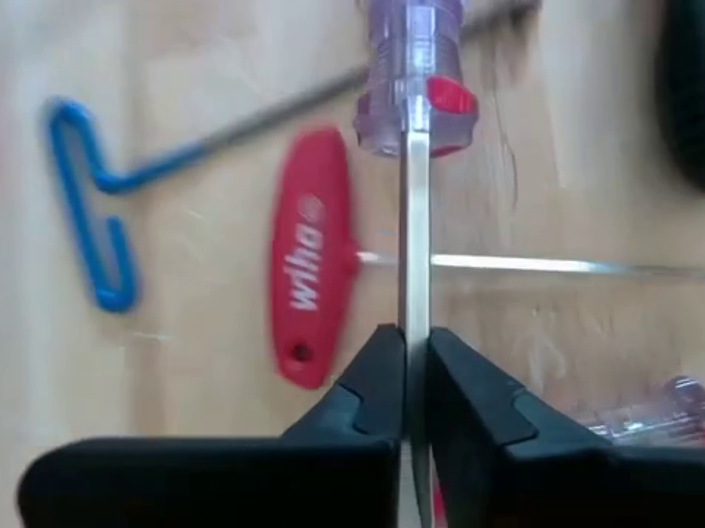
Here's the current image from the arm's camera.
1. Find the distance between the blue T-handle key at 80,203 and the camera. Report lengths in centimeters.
17.0 centimetres
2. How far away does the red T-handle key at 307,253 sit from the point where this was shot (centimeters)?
14.0 centimetres
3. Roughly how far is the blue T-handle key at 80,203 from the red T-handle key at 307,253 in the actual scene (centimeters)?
9.2 centimetres
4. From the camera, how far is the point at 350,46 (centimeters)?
16.0 centimetres
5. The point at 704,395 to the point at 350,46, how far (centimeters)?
15.2 centimetres
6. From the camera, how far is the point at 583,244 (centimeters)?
14.2 centimetres
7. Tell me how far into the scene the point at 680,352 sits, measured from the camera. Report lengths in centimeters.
13.5 centimetres
